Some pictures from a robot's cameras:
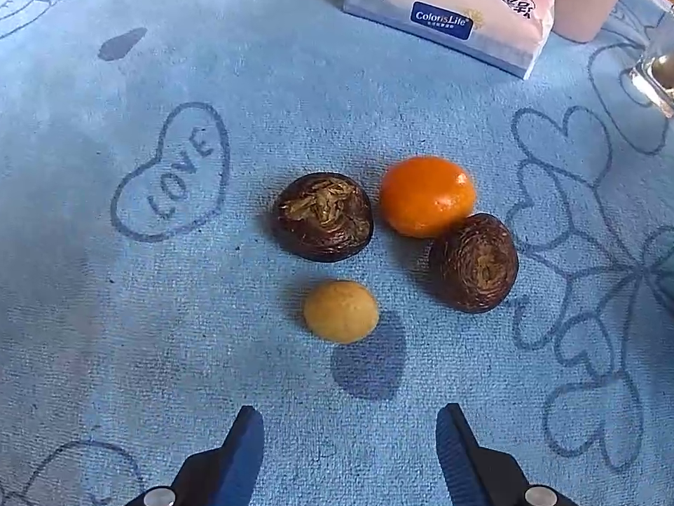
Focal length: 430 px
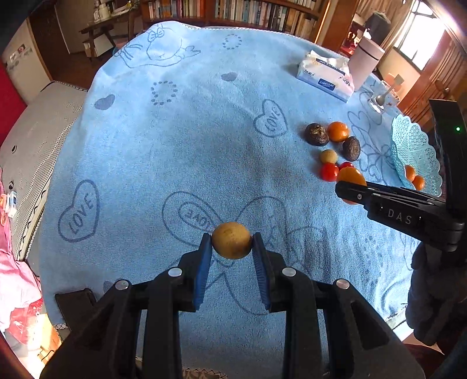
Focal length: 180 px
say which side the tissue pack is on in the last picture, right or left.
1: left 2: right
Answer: 2: right
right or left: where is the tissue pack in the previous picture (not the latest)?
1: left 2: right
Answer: 2: right
